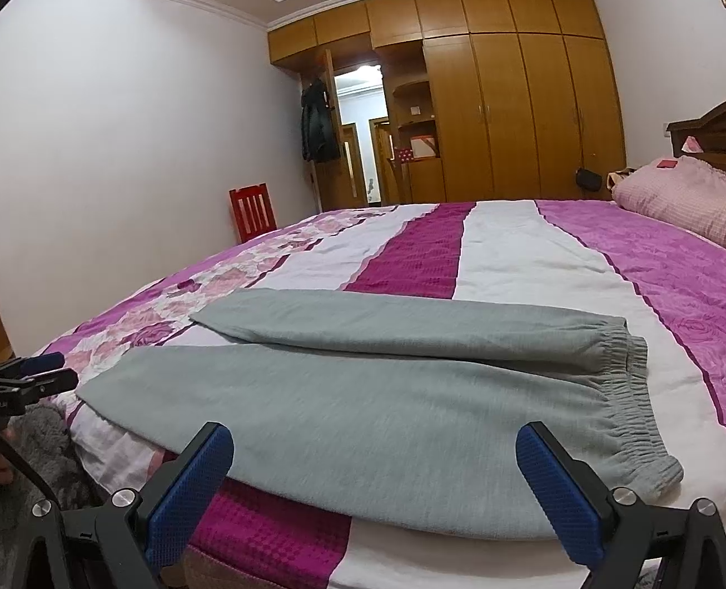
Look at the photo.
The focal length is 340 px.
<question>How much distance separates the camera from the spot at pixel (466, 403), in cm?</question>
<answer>24.8</answer>
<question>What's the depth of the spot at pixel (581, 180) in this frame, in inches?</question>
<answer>90.7</answer>
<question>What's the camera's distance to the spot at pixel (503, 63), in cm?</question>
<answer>220.8</answer>
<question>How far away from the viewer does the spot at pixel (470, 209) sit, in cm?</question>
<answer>133.9</answer>
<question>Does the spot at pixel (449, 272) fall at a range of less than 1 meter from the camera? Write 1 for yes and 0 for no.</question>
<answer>1</answer>
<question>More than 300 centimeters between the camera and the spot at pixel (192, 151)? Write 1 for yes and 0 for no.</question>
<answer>0</answer>
